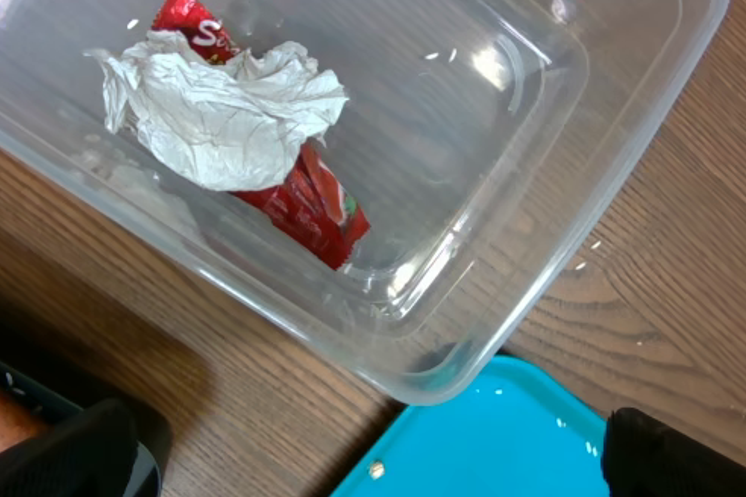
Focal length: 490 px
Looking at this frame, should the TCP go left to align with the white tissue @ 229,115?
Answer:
Yes
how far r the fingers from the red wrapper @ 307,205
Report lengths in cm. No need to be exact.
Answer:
15 cm
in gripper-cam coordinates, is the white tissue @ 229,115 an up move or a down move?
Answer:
Up
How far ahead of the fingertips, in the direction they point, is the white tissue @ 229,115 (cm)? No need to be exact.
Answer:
13 cm
